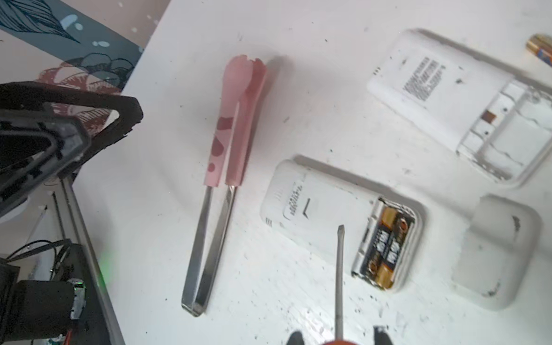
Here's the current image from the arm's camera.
Can you tell how far the surface at 191,239 is from the camera? No need to be exact. Write numbers in words.
fourteen inches

How far does the camera sit from the surface at 476,56? No need to be exact. Write numbers in words.
seven inches

Which has the lower depth value, the surface at 411,294 or the surface at 235,274?
the surface at 411,294

How far away from the viewer does the surface at 351,320 sit? No need to be exact. Write numbers in words.
eight inches

Distance to the surface at 187,200 exceeds distance to the surface at 352,220 by how much? No need to be exact. Write numbers in words.
seven inches

Length of the straight line joining the surface at 411,294 and the surface at 235,274? No need to be exact. Write numbers in words.
six inches

